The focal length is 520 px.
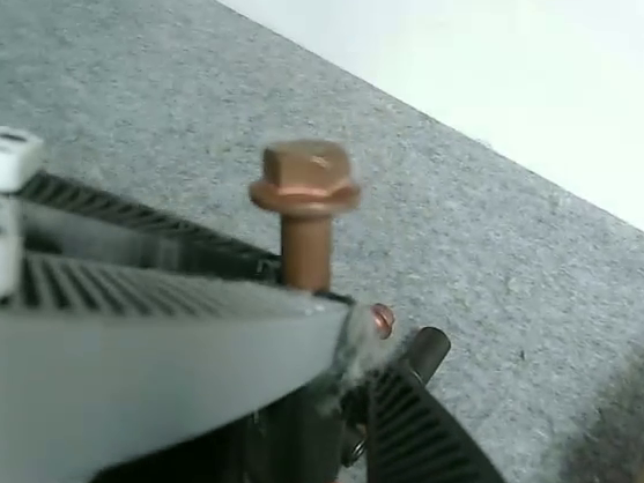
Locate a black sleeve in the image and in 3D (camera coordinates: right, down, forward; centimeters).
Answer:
[291, 439], at (-0.7, 4.4, 11.6)

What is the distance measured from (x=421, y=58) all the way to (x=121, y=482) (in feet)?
1.492

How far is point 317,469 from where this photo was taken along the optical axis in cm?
11.8

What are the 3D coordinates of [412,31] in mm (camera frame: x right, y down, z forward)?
(80, -185, 465)

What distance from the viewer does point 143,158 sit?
339 millimetres

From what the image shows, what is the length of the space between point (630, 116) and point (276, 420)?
38.5 cm

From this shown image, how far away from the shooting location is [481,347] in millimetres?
273

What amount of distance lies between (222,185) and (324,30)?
26.2 cm

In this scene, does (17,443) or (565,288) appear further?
(565,288)

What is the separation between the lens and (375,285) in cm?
29.2

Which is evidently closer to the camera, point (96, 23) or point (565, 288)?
point (565, 288)

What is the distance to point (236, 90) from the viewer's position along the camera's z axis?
1.444 ft

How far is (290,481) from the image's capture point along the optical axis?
119 mm

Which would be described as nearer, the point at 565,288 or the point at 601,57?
the point at 565,288

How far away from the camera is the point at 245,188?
1.109ft

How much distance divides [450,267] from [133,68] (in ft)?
0.984

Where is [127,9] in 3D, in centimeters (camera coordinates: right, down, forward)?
(-19.0, -22.6, 52.4)

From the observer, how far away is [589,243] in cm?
37.7
